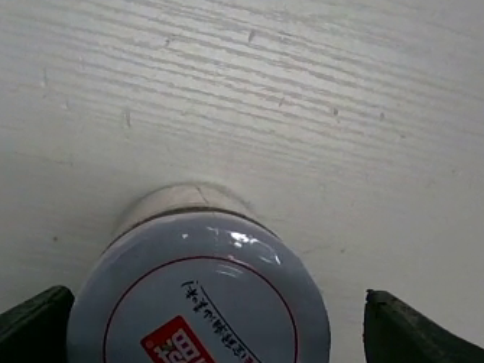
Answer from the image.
fingertip-to-jar lid near <198, 340> lateral offset (millimetres)	3 left
